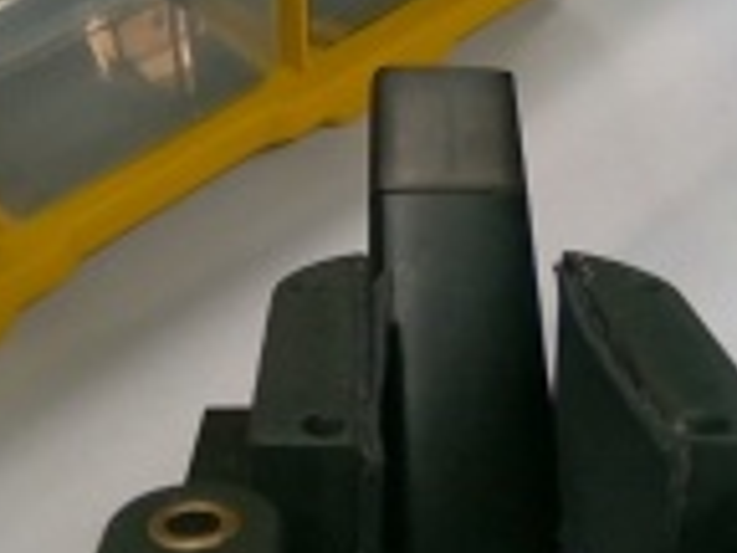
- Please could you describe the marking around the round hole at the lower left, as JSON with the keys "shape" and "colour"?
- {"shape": "ring", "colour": "gold"}
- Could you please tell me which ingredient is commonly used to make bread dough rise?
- Yeast
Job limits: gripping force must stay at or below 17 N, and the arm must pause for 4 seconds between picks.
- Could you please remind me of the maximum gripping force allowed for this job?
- 17 N
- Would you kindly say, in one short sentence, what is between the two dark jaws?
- A long, dark rectangular piece is between the two jaws.
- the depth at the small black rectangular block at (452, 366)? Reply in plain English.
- Roughly 9.4 centimeters from the viewpoint.
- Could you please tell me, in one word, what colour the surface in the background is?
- White
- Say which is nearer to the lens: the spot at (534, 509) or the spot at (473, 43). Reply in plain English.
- The spot at (534, 509) is closest.
